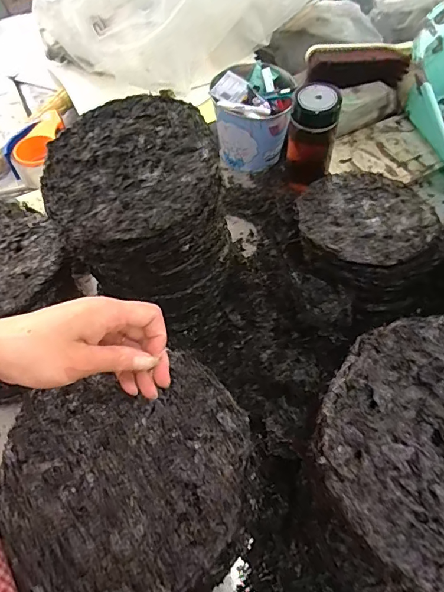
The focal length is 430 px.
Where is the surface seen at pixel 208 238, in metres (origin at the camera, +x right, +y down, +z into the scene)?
(-0.016, -0.070, 0.526)

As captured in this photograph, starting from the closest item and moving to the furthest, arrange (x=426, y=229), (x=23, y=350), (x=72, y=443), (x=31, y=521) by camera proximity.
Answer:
(x=23, y=350) < (x=31, y=521) < (x=72, y=443) < (x=426, y=229)

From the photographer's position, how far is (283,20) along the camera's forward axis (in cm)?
92.1

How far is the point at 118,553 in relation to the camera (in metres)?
0.320

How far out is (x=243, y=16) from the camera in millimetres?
843

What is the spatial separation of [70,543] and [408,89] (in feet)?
3.192

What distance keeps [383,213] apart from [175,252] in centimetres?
33.9

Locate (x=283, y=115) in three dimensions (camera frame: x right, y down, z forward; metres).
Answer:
(0.107, -0.313, 0.751)

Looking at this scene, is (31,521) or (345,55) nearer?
(31,521)

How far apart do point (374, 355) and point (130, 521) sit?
0.229 m

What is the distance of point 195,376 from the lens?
1.285 feet

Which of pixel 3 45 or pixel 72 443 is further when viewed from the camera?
pixel 3 45

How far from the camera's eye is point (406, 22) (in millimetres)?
957

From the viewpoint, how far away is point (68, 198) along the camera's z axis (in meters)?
0.480

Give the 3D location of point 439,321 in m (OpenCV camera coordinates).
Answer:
(0.181, 0.021, 0.360)

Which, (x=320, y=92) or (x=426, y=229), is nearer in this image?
(x=426, y=229)

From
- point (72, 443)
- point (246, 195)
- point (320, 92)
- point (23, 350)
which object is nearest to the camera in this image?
point (23, 350)

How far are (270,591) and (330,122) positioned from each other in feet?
2.139

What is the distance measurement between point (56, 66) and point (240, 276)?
658 millimetres

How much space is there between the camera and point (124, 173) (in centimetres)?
48.3

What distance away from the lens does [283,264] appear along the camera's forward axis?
0.697 m

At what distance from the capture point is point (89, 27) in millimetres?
772

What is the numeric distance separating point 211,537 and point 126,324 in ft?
0.561
